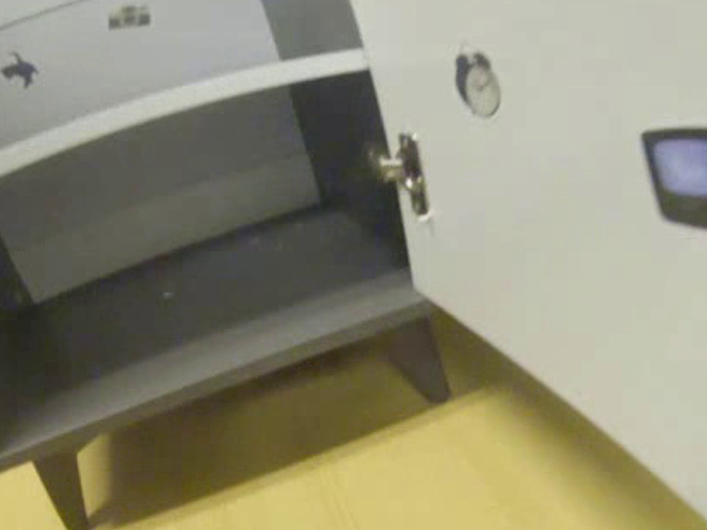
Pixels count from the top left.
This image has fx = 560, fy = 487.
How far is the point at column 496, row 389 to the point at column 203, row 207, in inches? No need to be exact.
17 inches

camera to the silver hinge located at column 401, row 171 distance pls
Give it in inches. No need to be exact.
15 inches

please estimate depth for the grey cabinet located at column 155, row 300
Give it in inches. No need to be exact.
21 inches

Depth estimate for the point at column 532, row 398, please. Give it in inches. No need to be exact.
19 inches

